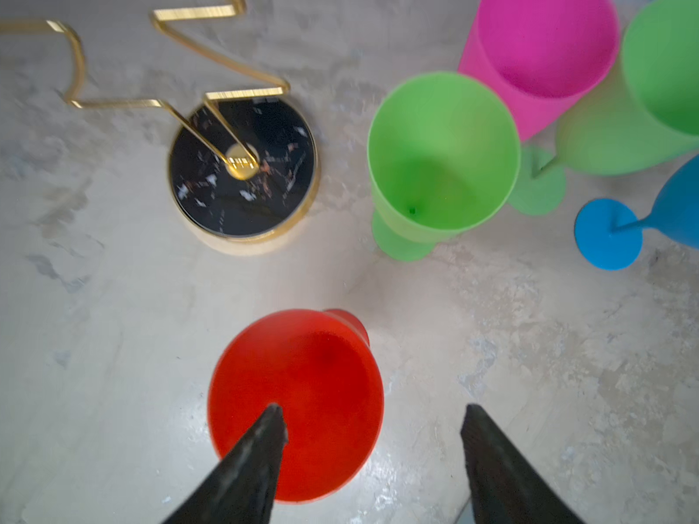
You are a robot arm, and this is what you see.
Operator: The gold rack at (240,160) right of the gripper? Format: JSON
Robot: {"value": false}
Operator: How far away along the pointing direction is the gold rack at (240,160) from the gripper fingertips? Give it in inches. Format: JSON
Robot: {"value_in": 9.9}
